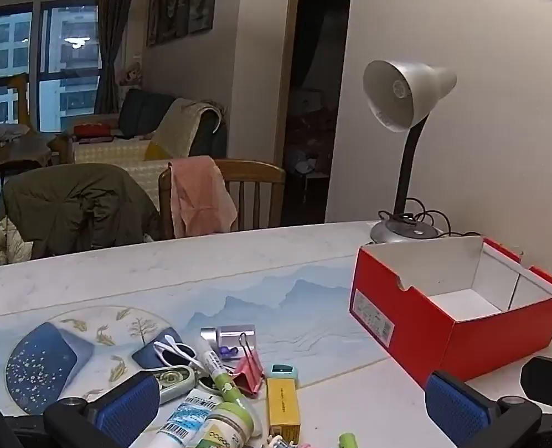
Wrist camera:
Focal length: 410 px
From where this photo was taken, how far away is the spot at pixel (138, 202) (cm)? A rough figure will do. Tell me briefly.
Roughly 136 cm from the viewpoint.
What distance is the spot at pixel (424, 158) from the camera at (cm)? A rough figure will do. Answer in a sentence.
I'd estimate 113 cm.
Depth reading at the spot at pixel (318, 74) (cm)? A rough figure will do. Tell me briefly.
Close to 514 cm.
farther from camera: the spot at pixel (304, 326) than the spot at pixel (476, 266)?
Nope.
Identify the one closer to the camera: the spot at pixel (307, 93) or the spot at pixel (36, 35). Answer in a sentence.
It's the spot at pixel (36, 35).
